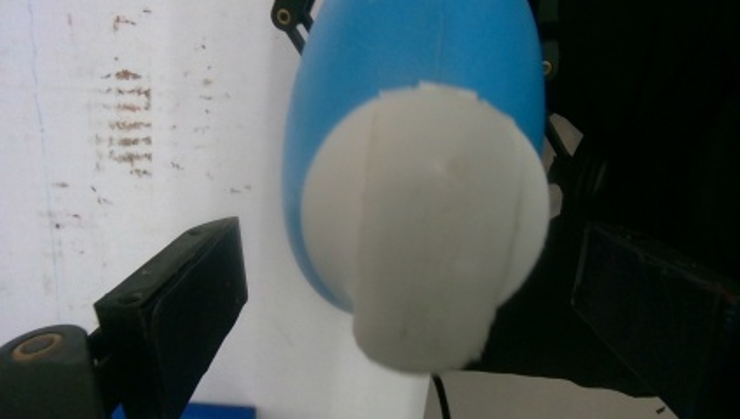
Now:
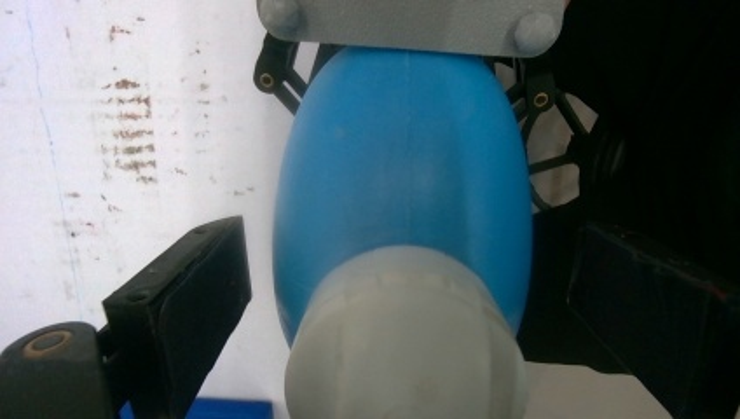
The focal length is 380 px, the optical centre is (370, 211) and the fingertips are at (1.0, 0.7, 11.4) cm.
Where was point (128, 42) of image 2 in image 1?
[132, 33]
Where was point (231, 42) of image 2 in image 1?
[238, 40]
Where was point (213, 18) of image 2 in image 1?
[221, 15]
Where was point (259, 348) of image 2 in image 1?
[242, 352]
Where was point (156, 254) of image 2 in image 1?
[147, 252]
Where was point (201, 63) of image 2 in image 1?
[206, 59]
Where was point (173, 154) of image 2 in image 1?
[170, 148]
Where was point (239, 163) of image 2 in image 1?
[238, 160]
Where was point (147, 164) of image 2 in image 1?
[142, 157]
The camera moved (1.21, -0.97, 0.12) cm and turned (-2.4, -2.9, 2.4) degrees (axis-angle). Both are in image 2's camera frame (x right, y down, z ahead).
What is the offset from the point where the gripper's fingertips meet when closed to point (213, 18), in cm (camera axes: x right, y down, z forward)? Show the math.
Match in image 1: (221, 15)
Lens distortion: small
Corrected for the turn = (221, 15) rotated by (2.4, 2.9, -2.4) degrees = (231, 4)
Shift in x = 231 - 213 = 18 px
Pixels from centre = 231 - 370 = -139 px
Depth = (focal length * move right - pixels from centre * move ahead) / shift = (380 * 1.21 - (-139) * 0.12) / 18 = (459.8 - (-16.68)) / 18 = 476.48 / 18 = 26.5 cm
Right of the camera = (x - centre x) * depth / focal length = (213 - 370) * 26.5 / 380 = -10.9 cm
Down from the camera = (y - centre y) * depth / focal length = (18 - 211) * 26.5 / 380 = -13.5 cm
Offset = (right, down, depth) - fingertips = (-10.9, -13.5, 26.5) - (1.0, 0.7, 11.4) = (-11.9, -14.2, 15.1) cm
Would the fingertips close on that exact spot? no
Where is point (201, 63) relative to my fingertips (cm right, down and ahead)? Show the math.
Match in image 1: (206, 59)
Lens distortion: small
Corrected for the turn = (206, 59) rotated by (2.4, 2.9, -2.4) degrees = (219, 50)
Shift in x = 219 - 201 = 18 px
Pixels from centre = 219 - 370 = -151 px
Depth = (focal length * move right - pixels from centre * move ahead) / shift = (380 * 1.21 - (-151) * 0.12) / 18 = (459.8 - (-18.12)) / 18 = 477.92 / 18 = 26.6 cm
Right of the camera = (x - centre x) * depth / focal length = (201 - 370) * 26.6 / 380 = -11.8 cm
Down from the camera = (y - centre y) * depth / focal length = (63 - 211) * 26.6 / 380 = -10.4 cm
Offset = (right, down, depth) - fingertips = (-11.8, -10.4, 26.6) - (1.0, 0.7, 11.4) = (-12.8, -11.1, 15.2) cm
Would the fingertips close on that exact spot? no
